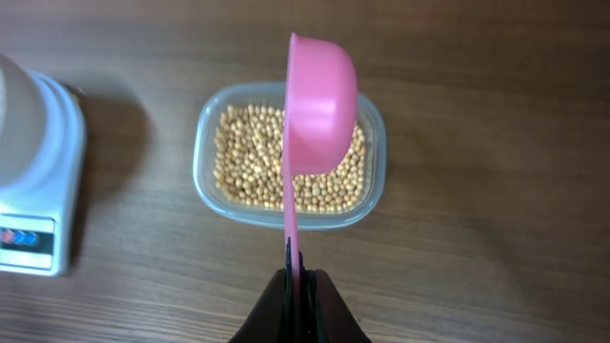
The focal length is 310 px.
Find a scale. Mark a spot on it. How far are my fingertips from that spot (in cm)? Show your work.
Where the fingertips would meet: at (301, 284), depth ≈ 9.5 cm
Scale: at (39, 199), depth ≈ 32.3 cm
Forward = object depth - fingertip depth = 32.3 - 9.5 = 22.8 cm
Right of the fingertips ≈ -27.7 cm
Down from the fingertips ≈ -0.5 cm
Distance = √(forward² + right² + down²) = √(22.8² + (-27.7)² + (-0.5)²) = 35.9 cm
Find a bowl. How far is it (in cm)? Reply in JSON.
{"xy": [265, 93], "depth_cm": 26.8}
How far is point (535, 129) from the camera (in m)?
0.31
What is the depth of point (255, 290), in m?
0.31
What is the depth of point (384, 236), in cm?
31.0
